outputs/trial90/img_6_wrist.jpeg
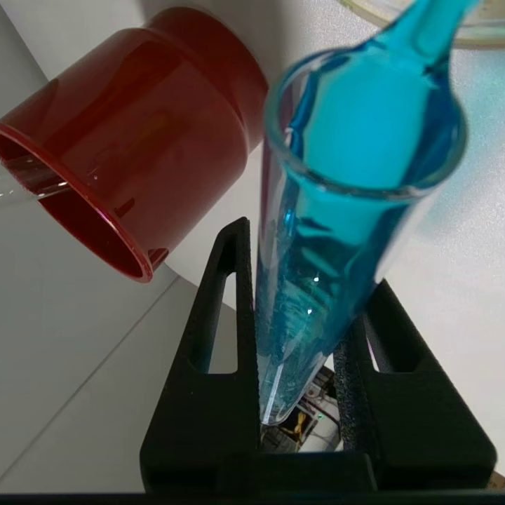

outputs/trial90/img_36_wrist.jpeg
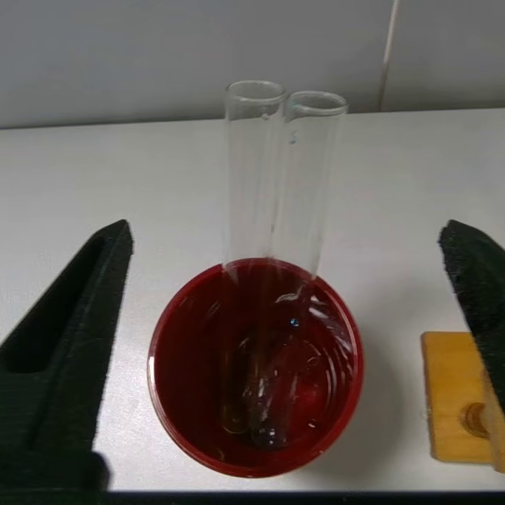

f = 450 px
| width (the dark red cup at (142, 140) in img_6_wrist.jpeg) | 7.3 cm |
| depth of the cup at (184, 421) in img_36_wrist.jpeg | 18.2 cm |
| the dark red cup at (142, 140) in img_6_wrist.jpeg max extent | 11.6 cm |
